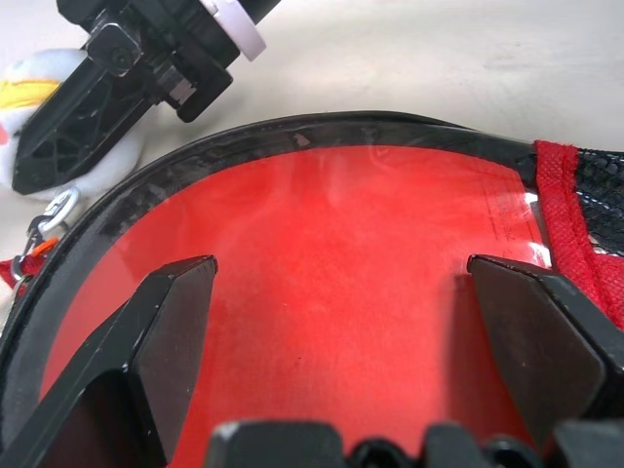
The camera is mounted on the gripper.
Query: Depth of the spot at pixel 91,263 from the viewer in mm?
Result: 123 millimeters
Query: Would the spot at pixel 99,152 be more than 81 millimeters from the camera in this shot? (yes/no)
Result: Yes
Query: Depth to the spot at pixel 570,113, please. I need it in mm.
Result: 172 millimeters
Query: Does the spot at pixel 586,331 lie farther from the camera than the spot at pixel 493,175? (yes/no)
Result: No
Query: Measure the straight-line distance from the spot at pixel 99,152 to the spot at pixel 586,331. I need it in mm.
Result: 166 millimeters
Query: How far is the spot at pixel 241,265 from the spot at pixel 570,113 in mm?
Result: 162 millimeters
